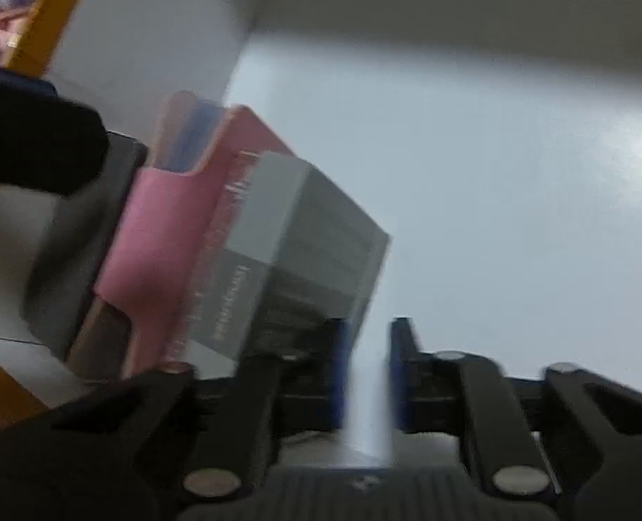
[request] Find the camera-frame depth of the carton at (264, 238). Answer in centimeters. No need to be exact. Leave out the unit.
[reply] 13
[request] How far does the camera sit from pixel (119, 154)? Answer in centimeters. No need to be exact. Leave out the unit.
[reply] 16
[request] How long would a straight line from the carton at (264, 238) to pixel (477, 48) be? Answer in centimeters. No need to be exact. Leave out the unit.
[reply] 13
